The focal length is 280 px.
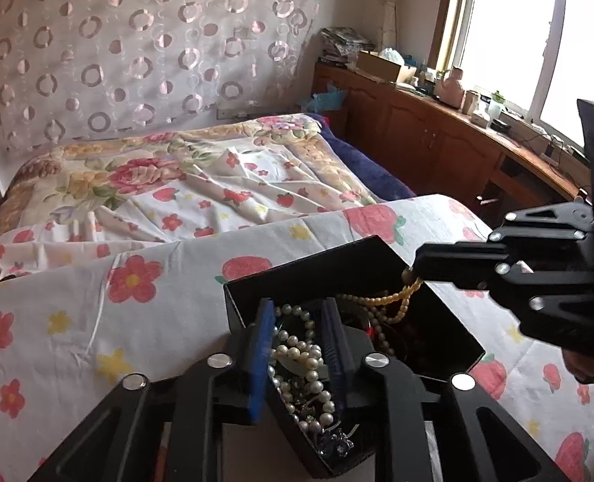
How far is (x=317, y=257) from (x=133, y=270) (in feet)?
0.552

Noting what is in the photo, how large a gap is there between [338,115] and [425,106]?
2.024 feet

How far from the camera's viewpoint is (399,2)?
1.413m

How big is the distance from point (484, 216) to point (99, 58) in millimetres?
2154

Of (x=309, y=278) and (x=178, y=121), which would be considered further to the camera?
(x=178, y=121)

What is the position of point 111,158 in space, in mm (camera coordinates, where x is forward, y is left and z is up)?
(878, 703, 308)

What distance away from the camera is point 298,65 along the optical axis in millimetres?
1790

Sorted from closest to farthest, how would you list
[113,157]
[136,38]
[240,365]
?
[240,365], [113,157], [136,38]

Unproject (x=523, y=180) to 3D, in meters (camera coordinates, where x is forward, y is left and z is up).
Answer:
(0.957, -1.018, 0.267)

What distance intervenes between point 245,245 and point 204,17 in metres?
1.789

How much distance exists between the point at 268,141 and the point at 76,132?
1.351 meters

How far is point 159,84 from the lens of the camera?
1.447m

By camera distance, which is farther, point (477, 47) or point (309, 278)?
point (477, 47)

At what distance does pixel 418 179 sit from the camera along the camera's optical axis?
1.434 meters

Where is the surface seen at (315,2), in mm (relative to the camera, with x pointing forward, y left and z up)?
(1484, -124, 1692)

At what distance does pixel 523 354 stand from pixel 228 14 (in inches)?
79.95

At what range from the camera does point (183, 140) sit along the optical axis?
1036 mm

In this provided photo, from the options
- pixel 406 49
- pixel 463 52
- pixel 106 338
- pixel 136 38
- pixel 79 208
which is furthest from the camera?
pixel 406 49

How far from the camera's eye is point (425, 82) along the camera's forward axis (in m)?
1.473

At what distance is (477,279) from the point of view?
122 mm

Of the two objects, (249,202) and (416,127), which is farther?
(416,127)

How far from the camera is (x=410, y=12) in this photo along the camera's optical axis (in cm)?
140.1

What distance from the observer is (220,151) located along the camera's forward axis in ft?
3.131
